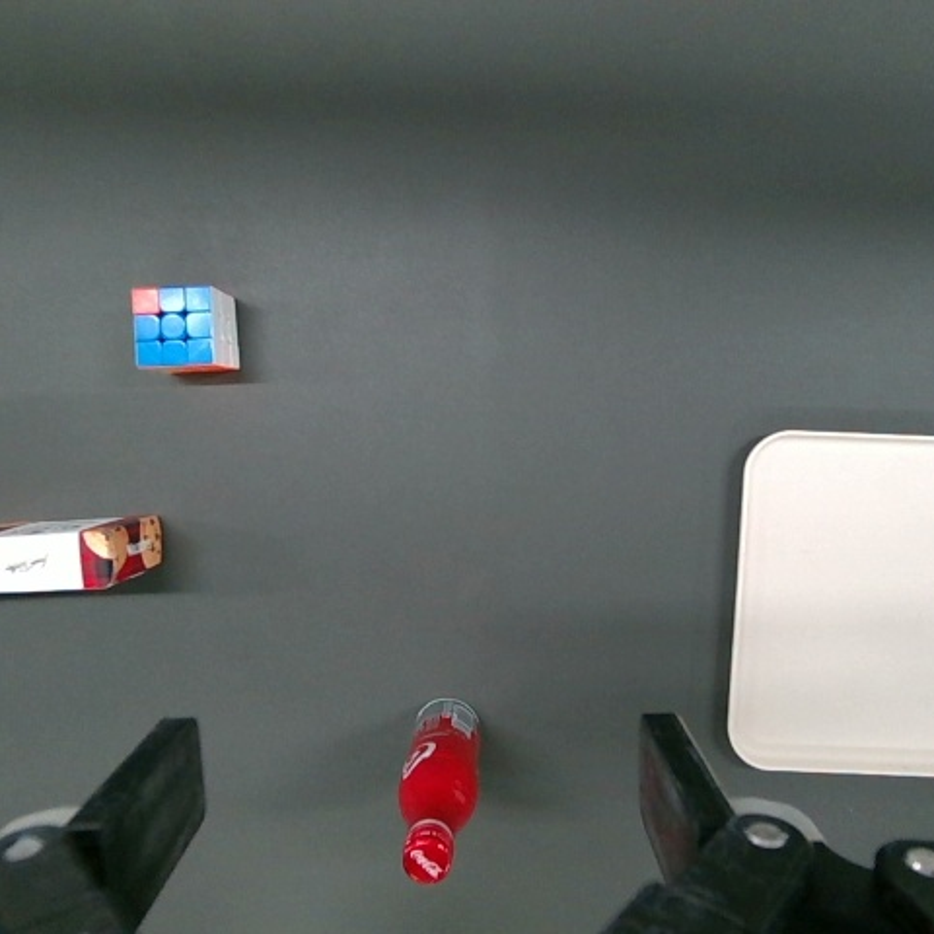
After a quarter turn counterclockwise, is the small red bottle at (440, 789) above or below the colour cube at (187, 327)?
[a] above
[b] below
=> a
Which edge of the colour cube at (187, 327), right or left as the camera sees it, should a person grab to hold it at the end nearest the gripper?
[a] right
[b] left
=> a
